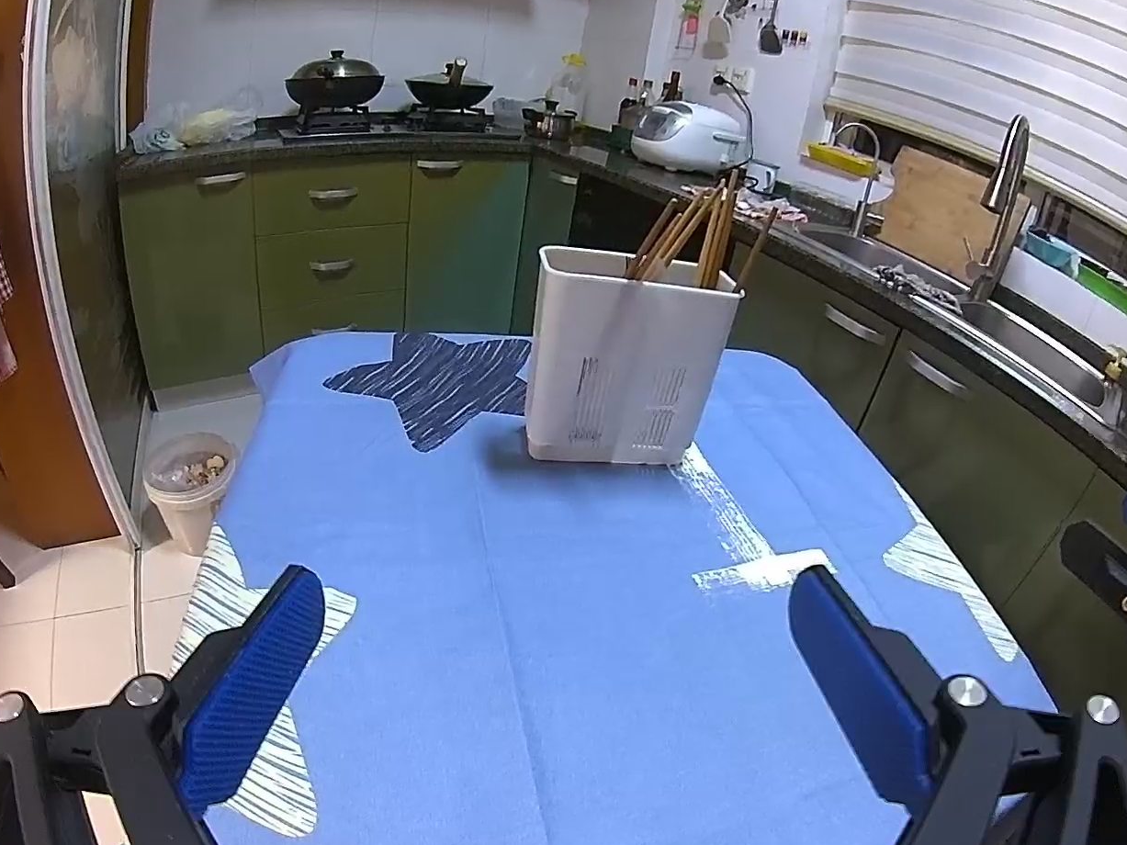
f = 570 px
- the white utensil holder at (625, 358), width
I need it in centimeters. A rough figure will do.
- 14 centimeters
